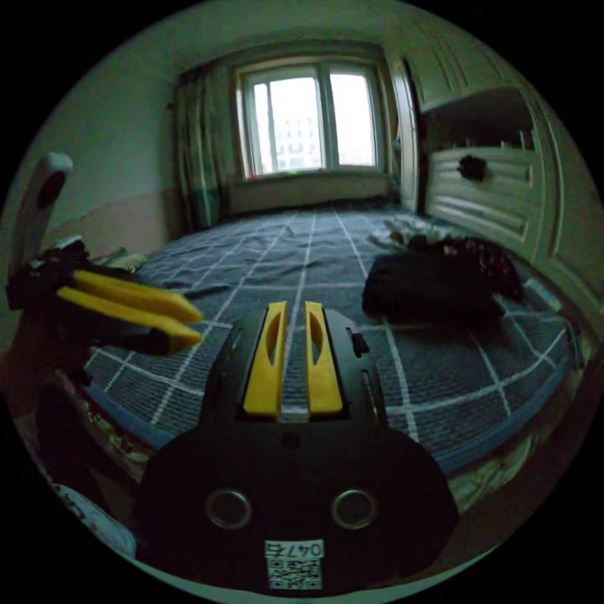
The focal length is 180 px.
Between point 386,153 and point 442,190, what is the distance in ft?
4.302

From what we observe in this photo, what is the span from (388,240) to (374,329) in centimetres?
63.0

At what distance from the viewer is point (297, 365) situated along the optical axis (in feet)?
1.071

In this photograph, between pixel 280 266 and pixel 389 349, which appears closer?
pixel 389 349

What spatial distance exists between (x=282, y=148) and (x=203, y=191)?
129.3 centimetres

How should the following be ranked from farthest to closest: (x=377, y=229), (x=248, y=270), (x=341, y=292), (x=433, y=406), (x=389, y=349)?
(x=377, y=229), (x=248, y=270), (x=341, y=292), (x=389, y=349), (x=433, y=406)

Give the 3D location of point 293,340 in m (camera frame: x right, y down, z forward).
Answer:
(-0.021, 0.080, 0.388)

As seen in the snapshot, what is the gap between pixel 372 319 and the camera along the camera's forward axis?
42.2cm

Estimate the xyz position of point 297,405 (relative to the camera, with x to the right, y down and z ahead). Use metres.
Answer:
(-0.009, 0.166, 0.263)

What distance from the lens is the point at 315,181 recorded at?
2019mm

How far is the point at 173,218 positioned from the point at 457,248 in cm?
281.5

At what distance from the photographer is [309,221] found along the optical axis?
144.3cm

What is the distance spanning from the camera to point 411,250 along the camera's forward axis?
27.76 inches

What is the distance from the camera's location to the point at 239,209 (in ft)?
7.319

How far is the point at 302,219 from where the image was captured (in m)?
1.561

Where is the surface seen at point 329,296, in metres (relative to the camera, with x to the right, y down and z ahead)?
(0.079, -0.021, 0.523)

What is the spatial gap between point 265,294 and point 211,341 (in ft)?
0.761

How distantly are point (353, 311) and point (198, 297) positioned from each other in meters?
0.533

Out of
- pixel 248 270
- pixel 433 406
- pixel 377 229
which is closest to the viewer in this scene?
pixel 433 406

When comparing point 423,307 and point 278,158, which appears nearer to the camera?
point 423,307

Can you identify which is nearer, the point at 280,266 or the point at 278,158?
the point at 280,266

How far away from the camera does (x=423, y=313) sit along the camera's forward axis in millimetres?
398

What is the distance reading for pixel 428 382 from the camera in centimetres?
26.4
